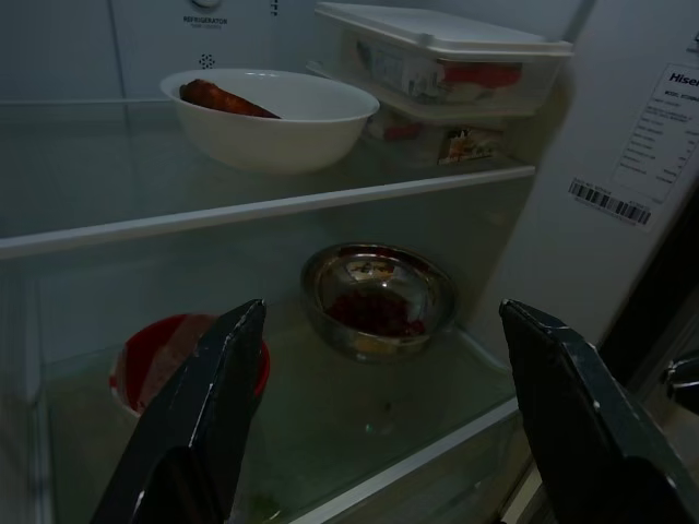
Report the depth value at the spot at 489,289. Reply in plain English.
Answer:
From the look of it, the spot at 489,289 is 530 mm from the camera.
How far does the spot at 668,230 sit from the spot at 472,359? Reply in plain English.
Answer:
The 3D distance between the spot at 472,359 and the spot at 668,230 comes to 274 mm.
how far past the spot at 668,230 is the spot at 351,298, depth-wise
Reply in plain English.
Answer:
With the spot at 668,230 set to zero depth, the spot at 351,298 sits at 191 mm.
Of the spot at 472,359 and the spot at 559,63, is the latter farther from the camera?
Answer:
no
